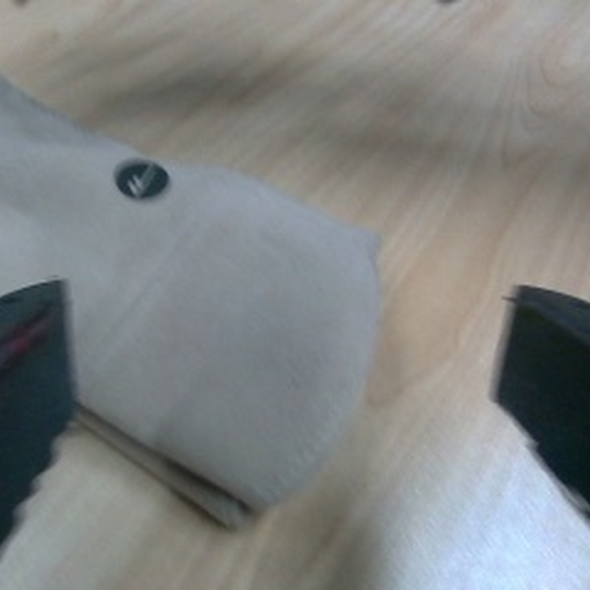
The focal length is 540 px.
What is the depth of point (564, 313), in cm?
8.2
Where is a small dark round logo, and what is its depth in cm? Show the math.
Position in the image: (141, 180)
Edge pixels: (116, 179), (168, 179)
Span in pixels = 168 - 116 = 52 px
True span ≈ 1.6 cm
Distance = focal length · true span / span in pixels = 540 · 1.6 / 52 = 16.6 cm
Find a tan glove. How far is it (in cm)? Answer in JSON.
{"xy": [121, 283], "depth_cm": 14.3}
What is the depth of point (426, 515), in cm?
12.6
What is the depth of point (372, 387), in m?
0.147
